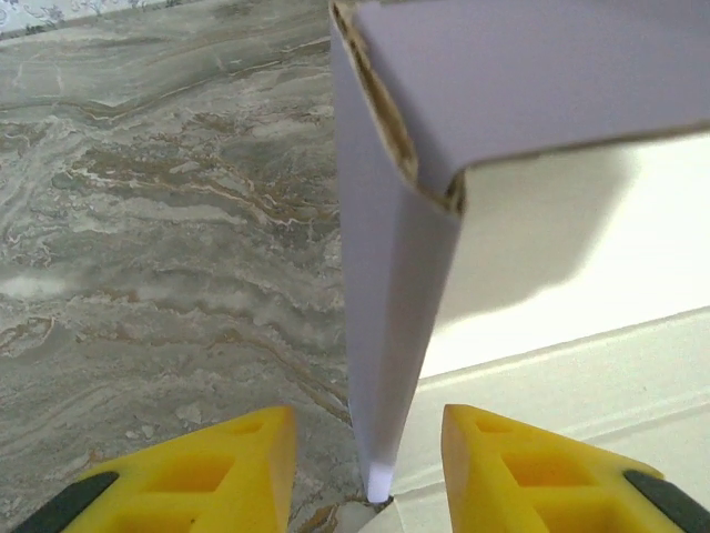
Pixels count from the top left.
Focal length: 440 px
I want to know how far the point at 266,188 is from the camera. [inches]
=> About 9.4 in
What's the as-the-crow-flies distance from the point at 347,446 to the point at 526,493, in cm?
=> About 11.1 cm
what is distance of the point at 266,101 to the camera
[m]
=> About 0.286 m
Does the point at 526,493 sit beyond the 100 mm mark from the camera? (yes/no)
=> No
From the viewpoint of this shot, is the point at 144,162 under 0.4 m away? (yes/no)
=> Yes
